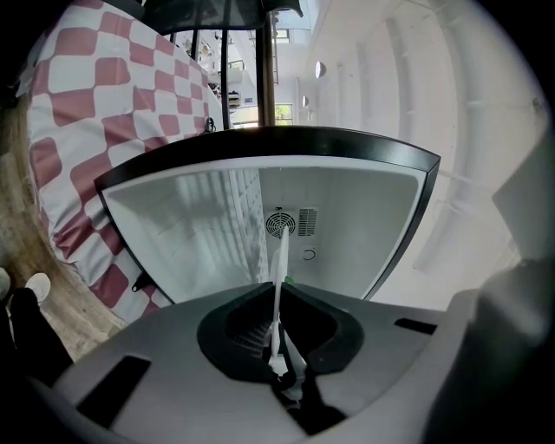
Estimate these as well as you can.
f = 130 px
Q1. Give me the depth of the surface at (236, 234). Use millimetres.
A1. 386 mm

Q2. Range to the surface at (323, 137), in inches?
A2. 3.1 in

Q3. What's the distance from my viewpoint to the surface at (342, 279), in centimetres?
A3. 25.3 cm

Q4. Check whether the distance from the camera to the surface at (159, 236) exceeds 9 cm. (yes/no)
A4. yes

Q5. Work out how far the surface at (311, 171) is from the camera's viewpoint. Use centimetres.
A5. 28.2 cm

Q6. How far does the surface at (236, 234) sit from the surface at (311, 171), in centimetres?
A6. 27.6 cm

